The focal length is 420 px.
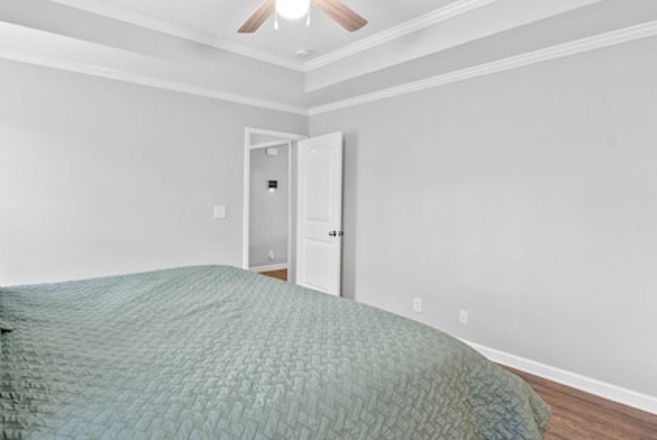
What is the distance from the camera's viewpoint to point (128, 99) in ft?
11.3

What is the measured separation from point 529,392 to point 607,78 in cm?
229

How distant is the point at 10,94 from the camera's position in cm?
286

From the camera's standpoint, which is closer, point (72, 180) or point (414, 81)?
point (72, 180)

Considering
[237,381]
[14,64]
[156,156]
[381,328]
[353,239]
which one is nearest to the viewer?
[237,381]

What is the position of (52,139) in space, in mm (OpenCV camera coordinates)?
(-2207, -642, 3070)

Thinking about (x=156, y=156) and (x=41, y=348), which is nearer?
(x=41, y=348)

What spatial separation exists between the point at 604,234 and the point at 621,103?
0.86 meters

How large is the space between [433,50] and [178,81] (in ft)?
7.27

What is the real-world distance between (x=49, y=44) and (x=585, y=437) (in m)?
4.15

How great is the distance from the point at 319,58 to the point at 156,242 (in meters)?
2.28

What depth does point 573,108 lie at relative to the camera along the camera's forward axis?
308cm

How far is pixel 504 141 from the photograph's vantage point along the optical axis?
3413 millimetres

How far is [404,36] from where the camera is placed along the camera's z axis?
3.20 metres

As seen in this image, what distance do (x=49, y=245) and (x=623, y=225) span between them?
13.4ft

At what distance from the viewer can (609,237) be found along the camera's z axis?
2984 mm

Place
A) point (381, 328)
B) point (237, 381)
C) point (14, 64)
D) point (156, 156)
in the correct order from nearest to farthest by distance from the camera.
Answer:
point (237, 381), point (381, 328), point (14, 64), point (156, 156)

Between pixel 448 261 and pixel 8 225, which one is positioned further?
pixel 448 261

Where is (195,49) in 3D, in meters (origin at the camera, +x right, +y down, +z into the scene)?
(-1.09, -1.40, 3.23)

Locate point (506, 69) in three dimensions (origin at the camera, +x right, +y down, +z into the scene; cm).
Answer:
(135, -118, 336)

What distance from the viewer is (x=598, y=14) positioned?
2.56m

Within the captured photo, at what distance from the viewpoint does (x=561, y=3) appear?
2500mm

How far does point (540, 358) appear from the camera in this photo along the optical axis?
3.32m
